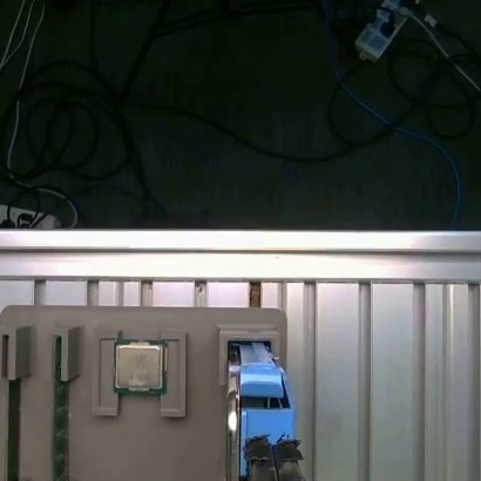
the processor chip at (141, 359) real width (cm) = 3.4
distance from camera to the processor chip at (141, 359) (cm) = 31.9
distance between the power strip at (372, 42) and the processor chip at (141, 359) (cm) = 111.3
